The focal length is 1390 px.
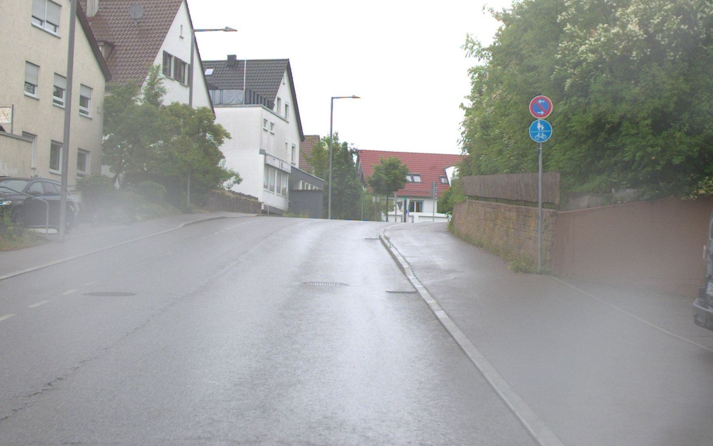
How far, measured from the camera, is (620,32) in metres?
24.7

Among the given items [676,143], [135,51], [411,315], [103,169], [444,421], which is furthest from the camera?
[135,51]

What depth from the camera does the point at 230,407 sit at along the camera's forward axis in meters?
9.84

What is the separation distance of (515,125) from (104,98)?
82.9ft

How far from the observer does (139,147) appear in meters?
57.8

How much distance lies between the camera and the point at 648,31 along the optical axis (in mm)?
24200

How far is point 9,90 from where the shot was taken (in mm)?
49725

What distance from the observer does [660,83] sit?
81.9 ft

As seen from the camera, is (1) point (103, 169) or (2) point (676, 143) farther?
(1) point (103, 169)

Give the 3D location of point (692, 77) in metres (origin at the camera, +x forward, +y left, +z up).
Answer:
(24.16, -5.85, 2.51)

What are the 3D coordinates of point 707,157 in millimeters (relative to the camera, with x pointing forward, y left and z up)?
(25117, -6347, 1171)

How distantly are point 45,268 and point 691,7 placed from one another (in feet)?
41.0

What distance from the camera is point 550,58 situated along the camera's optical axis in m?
27.5

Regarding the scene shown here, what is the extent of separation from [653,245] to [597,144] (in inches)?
89.0

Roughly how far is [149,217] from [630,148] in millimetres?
24891

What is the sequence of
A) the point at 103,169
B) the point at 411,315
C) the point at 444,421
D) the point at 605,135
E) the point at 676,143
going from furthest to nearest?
the point at 103,169 > the point at 605,135 > the point at 676,143 > the point at 411,315 > the point at 444,421

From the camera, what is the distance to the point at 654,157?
24460 millimetres

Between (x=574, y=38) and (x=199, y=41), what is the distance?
1953 inches

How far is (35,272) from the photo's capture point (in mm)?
22947

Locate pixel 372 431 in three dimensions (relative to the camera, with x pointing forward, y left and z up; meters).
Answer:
(8.95, -0.11, -1.33)

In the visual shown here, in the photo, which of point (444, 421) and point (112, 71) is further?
point (112, 71)

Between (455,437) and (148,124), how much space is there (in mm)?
49944

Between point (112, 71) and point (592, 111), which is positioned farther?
point (112, 71)
